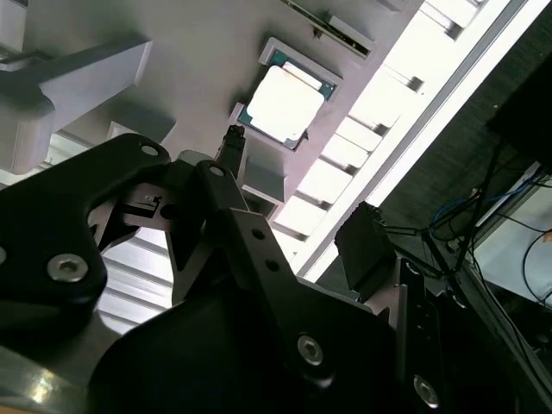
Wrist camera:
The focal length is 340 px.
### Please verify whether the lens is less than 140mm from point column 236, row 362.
Yes

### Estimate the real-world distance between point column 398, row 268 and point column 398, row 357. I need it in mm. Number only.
45

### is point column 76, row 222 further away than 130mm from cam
No

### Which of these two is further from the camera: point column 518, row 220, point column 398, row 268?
point column 518, row 220

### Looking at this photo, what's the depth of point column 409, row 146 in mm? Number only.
271

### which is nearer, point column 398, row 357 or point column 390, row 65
point column 398, row 357

